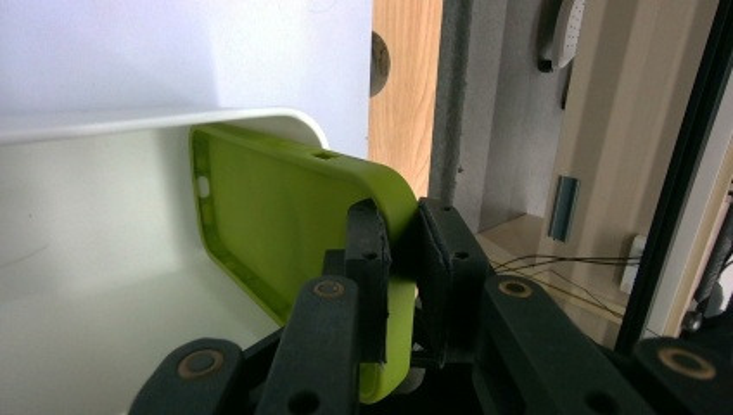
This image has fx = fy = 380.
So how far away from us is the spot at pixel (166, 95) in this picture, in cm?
Roughly 18.8 cm.
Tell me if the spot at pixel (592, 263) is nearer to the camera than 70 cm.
No.
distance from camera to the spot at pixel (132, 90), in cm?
Roughly 17.8 cm.
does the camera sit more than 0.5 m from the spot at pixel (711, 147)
Yes.
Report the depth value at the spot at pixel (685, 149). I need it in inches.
Roughly 27.2 in.
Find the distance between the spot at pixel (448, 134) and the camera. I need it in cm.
Roughly 134.6 cm.
